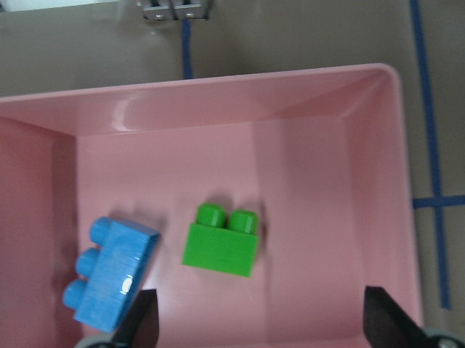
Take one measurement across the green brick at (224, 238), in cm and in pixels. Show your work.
Real span ≈ 6.3 cm
Opposite edges: (189, 232), (257, 245)
Span in pixels = sqrt((257 - 189)^2 + (245 - 232)^2) = 69 px
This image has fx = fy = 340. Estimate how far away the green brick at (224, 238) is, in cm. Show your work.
Distance = focal length * real span / span in pixels = 340 * 6.3 / 69 = 31.0 cm
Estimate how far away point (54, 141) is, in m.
0.34
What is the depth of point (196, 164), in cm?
34.0
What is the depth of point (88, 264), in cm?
30.7
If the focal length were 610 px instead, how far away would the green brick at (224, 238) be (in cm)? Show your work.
Distance = focal length * real span / span in pixels = 610 * 6.3 / 69 = 55.7 cm
